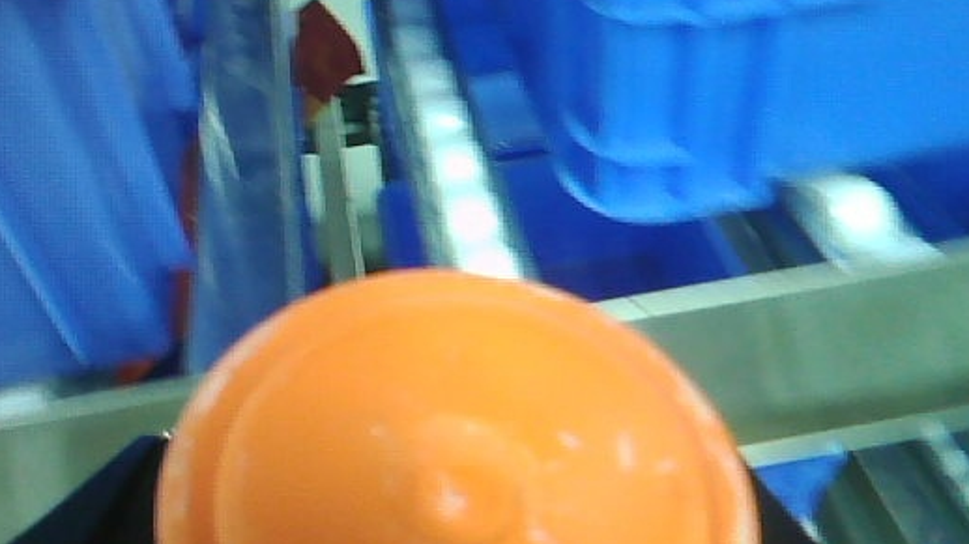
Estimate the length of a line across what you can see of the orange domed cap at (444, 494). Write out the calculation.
Real size ≈ 5.2 cm
Edges: (158, 494), (751, 494)
Size in the image = 751 - 158 = 593 px
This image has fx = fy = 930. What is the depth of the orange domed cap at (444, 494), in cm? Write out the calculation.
Distance from the camera = focal length · real size / size in the image = 930 · 5.2 / 593 = 8.2 cm
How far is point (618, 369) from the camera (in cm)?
9.0
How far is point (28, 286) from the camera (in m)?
0.275
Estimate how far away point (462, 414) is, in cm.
8.3
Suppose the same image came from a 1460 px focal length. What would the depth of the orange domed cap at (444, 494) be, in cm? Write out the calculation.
Distance from the camera = focal length · real size / size in the image = 1460 · 5.2 / 593 = 12.8 cm
